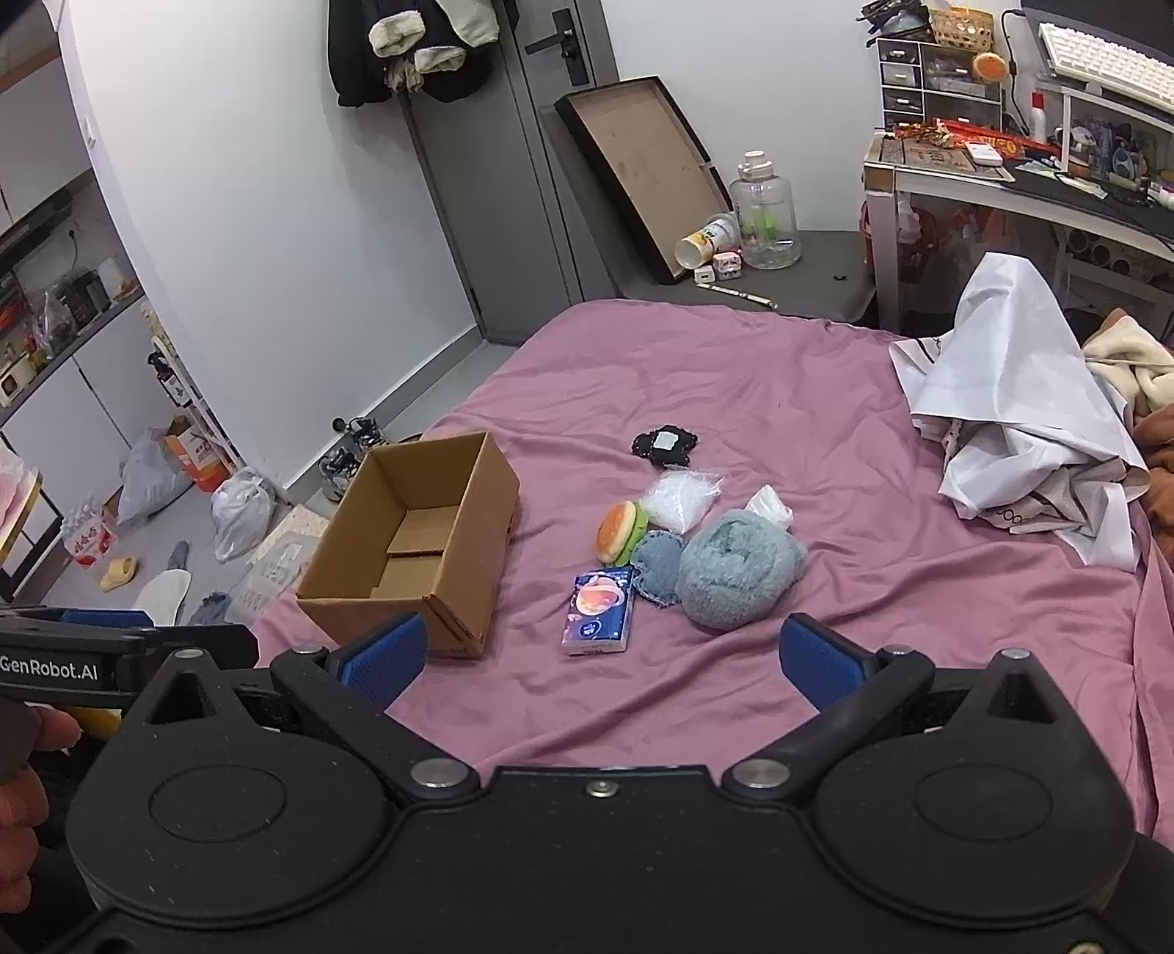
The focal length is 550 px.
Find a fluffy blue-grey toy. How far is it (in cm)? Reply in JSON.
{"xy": [739, 564], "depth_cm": 38.3}
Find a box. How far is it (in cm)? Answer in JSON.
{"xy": [417, 534], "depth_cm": 58.4}
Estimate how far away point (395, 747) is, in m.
0.060
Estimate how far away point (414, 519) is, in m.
0.605
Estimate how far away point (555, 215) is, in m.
1.430
